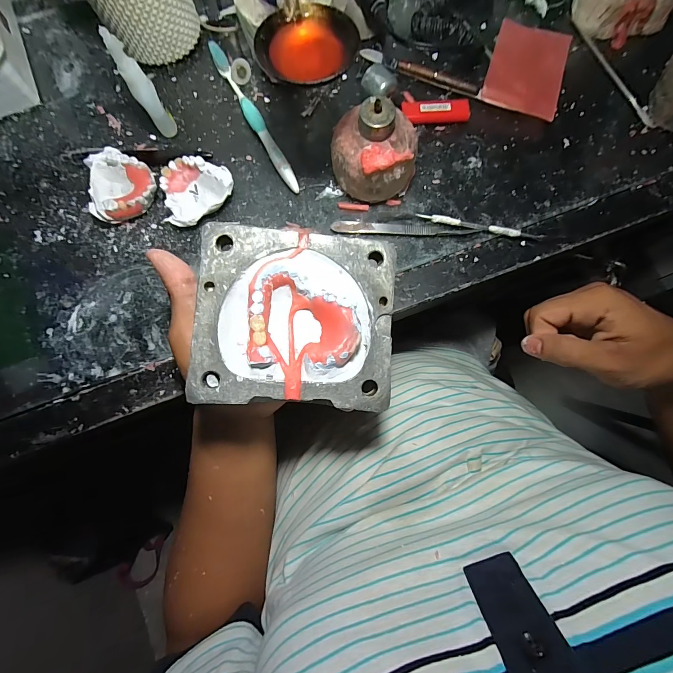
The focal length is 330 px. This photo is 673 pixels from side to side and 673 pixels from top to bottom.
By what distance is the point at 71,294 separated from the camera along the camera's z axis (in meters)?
0.31

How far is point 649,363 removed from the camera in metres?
0.23

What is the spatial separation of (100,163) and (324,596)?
398 millimetres

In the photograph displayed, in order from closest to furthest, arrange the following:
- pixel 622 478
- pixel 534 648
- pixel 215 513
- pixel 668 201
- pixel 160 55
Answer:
pixel 534 648 → pixel 622 478 → pixel 215 513 → pixel 668 201 → pixel 160 55

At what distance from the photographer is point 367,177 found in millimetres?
286

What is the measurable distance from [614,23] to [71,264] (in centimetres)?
58.3

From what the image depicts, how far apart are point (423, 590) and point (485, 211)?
31.1 cm

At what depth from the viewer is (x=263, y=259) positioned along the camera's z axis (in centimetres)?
22.0

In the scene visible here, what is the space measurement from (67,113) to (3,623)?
883 mm

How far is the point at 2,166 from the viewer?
1.113 ft

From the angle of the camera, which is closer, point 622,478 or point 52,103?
point 622,478

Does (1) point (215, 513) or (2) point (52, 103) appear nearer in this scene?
(1) point (215, 513)

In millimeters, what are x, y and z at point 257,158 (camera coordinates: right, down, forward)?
(-78, -177, 334)

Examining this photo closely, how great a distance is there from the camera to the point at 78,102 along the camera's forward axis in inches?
13.85

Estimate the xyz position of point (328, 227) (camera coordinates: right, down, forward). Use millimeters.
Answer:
(-7, -104, 319)

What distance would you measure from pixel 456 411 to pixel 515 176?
0.776ft

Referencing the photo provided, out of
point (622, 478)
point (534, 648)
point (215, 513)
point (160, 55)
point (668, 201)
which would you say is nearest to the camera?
point (534, 648)

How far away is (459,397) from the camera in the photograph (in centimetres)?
30.3

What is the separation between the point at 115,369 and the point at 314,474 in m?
0.20

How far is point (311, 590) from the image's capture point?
218mm

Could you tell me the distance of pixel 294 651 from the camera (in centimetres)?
19.2

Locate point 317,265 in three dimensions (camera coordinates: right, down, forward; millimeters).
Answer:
(-12, -48, 222)
